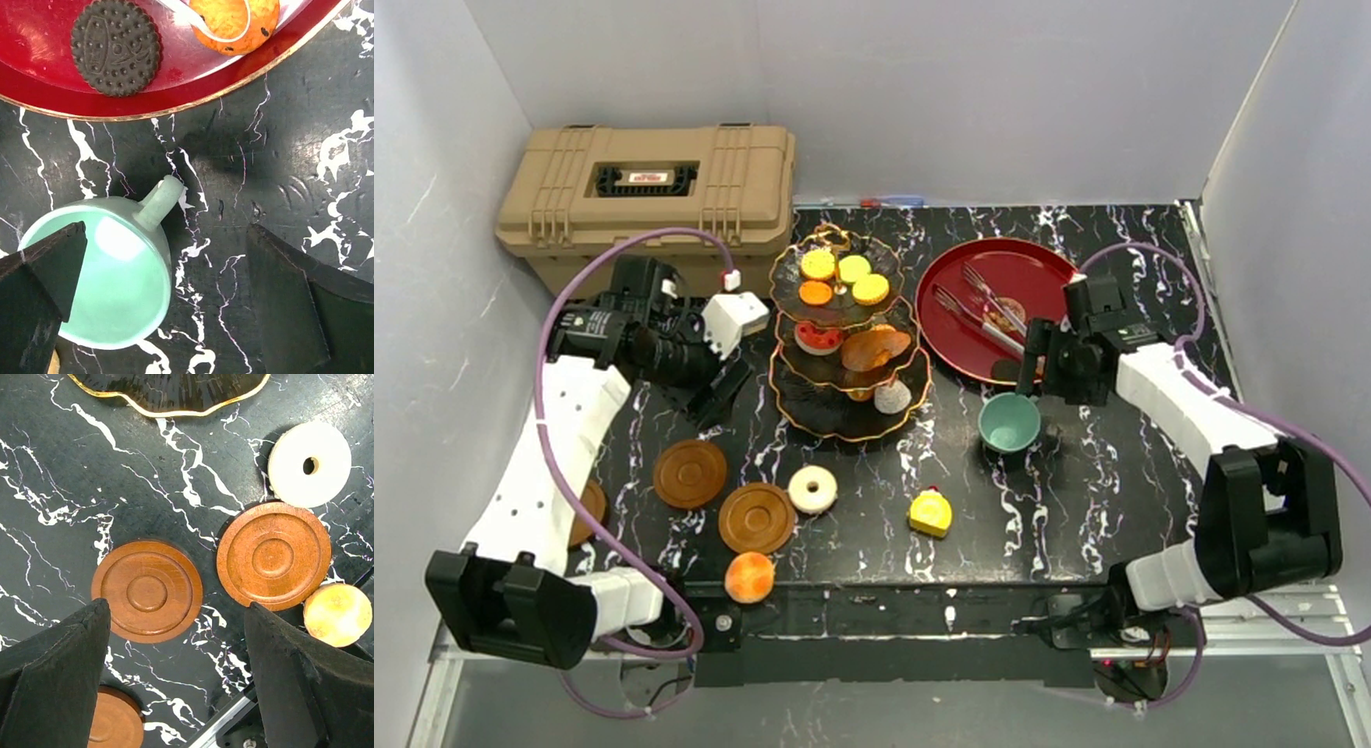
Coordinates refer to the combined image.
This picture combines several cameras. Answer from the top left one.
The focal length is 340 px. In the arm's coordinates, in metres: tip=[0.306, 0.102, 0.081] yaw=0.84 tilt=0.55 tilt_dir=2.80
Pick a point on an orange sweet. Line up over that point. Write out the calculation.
Orange sweet: pixel (233, 19)
Going straight down, the gripper lands at: (186, 189)
Error right in the picture ≈ 0.023 m
Error up in the picture ≈ 0.088 m
Picture right, in the arm's axes = (cos(yaw), sin(yaw)) = (cos(0.84), sin(0.84)) = (0.667, 0.745)
Picture up, in the arm's axes = (-sin(yaw), cos(yaw)) = (-0.745, 0.667)
Move = error right · picture right + error up · picture up = 0.023 · (0.667, 0.745) + 0.088 · (-0.745, 0.667) = (-0.050, 0.076) m
Target = tip + move = (0.306, 0.102) + (-0.050, 0.076) = (0.256, 0.178) m
Length of the move = √((-0.050)² + 0.076²) = 0.091 m
Already lined up (within 0.02 m)? 0.091 ≥ 0.02, so no
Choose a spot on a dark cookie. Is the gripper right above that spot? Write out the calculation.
Dark cookie: pixel (116, 46)
Going straight down, the gripper lands at: (186, 189)
Error right in the picture ≈ -0.038 m
Error up in the picture ≈ 0.077 m
Picture right, in the arm's axes = (cos(yaw), sin(yaw)) = (cos(0.84), sin(0.84)) = (0.667, 0.745)
Picture up, in the arm's axes = (-sin(yaw), cos(yaw)) = (-0.745, 0.667)
Move = error right · picture right + error up · picture up = -0.038 · (0.667, 0.745) + 0.077 · (-0.745, 0.667) = (-0.083, 0.023) m
Target = tip + move = (0.306, 0.102) + (-0.083, 0.023) = (0.223, 0.125) m
Length of the move = √((-0.083)² + 0.023²) = 0.086 m
Lined up (within 0.02 m)? 0.086 ≥ 0.02, so no
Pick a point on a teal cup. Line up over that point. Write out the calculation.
Teal cup: pixel (111, 272)
Going straight down, the gripper lands at: (186, 189)
Error right in the picture ≈ -0.048 m
Error up in the picture ≈ -0.060 m
Picture right, in the arm's axes = (cos(yaw), sin(yaw)) = (cos(0.84), sin(0.84)) = (0.667, 0.745)
Picture up, in the arm's axes = (-sin(yaw), cos(yaw)) = (-0.745, 0.667)
Move = error right · picture right + error up · picture up = -0.048 · (0.667, 0.745) + (-0.060) · (-0.745, 0.667) = (0.013, -0.076) m
Target = tip + move = (0.306, 0.102) + (0.013, -0.076) = (0.319, 0.026) m
Length of the move = √(0.013² + (-0.076)²) = 0.077 m
Already lined up (within 0.02 m)? 0.077 ≥ 0.02, so no
